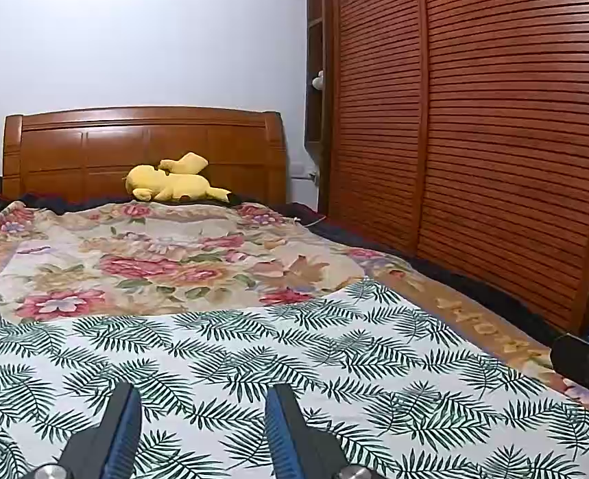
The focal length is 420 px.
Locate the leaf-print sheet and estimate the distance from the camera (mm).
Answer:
(345, 379), 656 mm

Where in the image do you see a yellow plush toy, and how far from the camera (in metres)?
(174, 180), 1.892 metres

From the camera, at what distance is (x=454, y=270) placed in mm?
1250

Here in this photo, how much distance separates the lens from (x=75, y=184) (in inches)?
71.76

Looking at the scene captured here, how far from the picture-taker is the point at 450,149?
48.97 inches

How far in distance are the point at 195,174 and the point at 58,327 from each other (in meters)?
1.381

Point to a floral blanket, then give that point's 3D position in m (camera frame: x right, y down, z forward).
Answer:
(155,256), at (-0.438, 0.052, 1.282)

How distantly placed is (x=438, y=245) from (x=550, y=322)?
489 millimetres

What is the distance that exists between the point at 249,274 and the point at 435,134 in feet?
2.493

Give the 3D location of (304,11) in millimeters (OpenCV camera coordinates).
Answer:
(121, -1340, 2234)

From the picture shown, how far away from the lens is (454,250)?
4.098ft

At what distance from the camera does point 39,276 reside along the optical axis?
990mm

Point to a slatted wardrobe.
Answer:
(483,106)

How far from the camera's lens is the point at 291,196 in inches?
96.30

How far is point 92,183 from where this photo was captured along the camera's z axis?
185.4cm

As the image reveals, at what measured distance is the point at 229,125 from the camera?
2.157 meters

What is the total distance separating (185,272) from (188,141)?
111.5cm

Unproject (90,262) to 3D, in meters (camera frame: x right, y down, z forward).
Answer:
(-0.608, 0.062, 1.160)

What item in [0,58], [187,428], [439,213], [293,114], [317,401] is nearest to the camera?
[187,428]

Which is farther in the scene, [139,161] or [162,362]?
[139,161]

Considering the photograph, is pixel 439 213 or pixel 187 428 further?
pixel 439 213
